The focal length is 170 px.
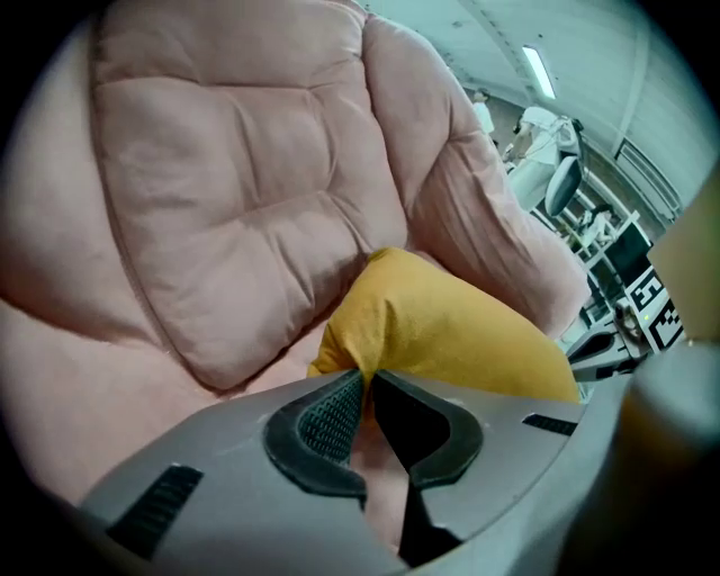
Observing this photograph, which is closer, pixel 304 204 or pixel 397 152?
pixel 304 204

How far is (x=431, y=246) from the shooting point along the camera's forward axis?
0.291 m

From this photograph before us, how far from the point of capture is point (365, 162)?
207mm

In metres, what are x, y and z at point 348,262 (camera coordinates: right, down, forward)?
(-0.022, -0.031, 0.222)

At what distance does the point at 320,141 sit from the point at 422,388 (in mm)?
250

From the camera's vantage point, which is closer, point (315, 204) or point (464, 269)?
point (315, 204)

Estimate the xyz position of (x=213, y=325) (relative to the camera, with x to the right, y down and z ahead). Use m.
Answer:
(-0.119, 0.031, 0.106)

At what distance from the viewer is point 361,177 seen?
0.695 feet

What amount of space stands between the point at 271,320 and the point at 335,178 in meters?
0.186

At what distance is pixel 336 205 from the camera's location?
0.688ft

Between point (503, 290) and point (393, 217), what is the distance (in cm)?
22.1

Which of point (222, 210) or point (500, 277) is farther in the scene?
point (500, 277)

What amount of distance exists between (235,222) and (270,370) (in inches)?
5.98

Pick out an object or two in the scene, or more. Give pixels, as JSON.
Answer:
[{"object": "yellow cushion", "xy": [450, 332]}]

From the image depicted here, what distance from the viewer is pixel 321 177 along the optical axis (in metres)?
0.183

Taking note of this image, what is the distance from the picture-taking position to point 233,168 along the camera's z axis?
0.107 m

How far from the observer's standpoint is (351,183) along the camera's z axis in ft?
0.685

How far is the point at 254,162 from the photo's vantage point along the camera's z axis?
0.397 feet
